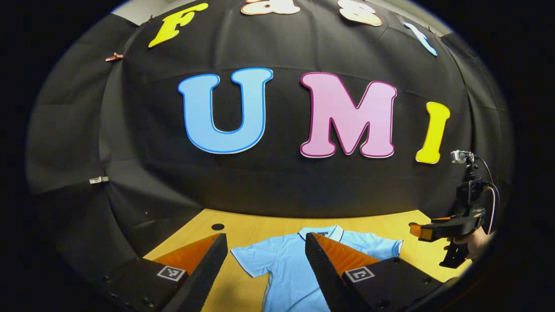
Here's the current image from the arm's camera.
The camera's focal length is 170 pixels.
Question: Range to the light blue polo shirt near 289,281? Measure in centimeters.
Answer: 30.2 cm

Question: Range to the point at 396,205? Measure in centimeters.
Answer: 57.7 cm

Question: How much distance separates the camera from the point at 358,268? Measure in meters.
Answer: 0.066 m

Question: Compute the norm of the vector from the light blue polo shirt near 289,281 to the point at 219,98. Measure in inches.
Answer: 25.4 in

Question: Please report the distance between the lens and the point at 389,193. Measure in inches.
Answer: 21.9 in

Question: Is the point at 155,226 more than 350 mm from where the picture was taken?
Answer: Yes

